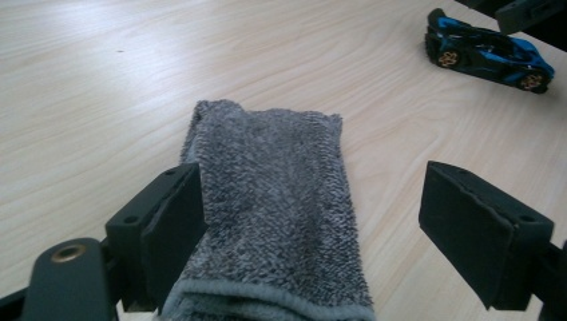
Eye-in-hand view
[request] how far away is the spot at <324, 88> from the car at <487, 54>
(in centimetres) Format: JSON
[reply] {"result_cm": 18.6}
[request] how far away is the spot at <332, 288> from the sock at <274, 201>
(in centimetres) Format: JSON
[reply] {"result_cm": 4.5}
[request] how far away is the spot at <51, 150> from the spot at <115, 201>
(in centimetres) Format: JSON
[reply] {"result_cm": 5.9}
[request] how far away is the spot at <330, 194> from the spot at <479, 31>
(in centimetres) Format: JSON
[reply] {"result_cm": 28.5}
[request] Camera-to-sock at <274, 201> range in centimetres? Format: JSON
[reply] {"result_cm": 13.1}
